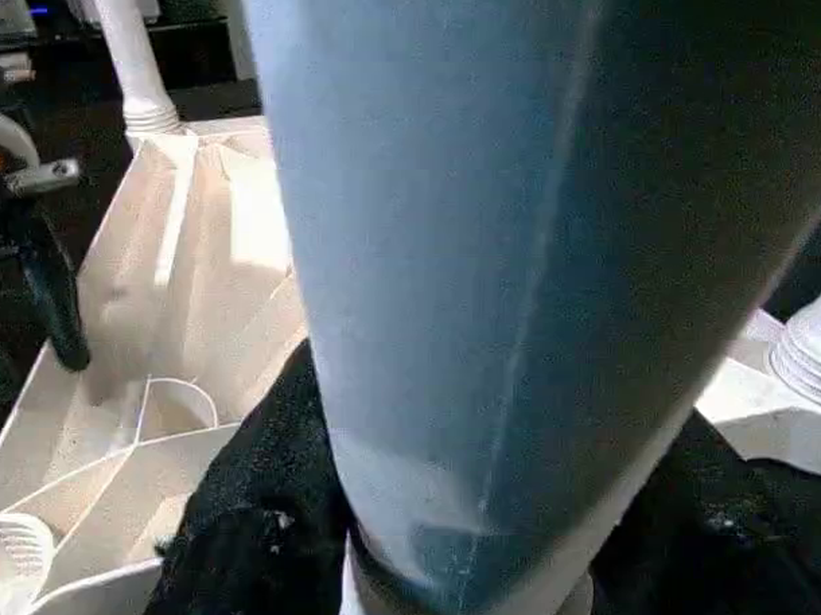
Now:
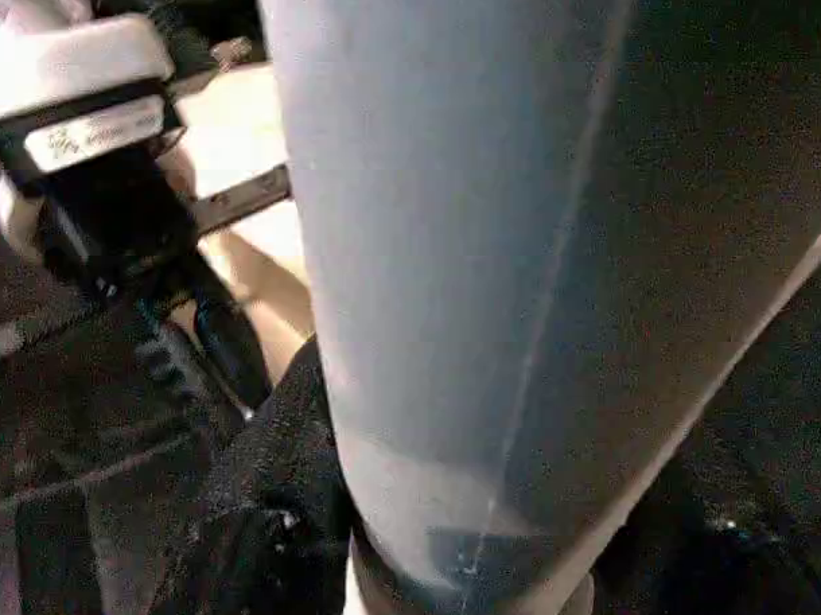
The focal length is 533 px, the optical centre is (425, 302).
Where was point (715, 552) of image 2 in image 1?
on the gripper
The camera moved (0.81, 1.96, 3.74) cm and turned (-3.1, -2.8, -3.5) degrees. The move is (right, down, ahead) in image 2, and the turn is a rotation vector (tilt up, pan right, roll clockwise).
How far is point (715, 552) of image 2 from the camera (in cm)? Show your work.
In image 1: it moves with the camera, so can't triangulate
Depth ~ 6.9 cm
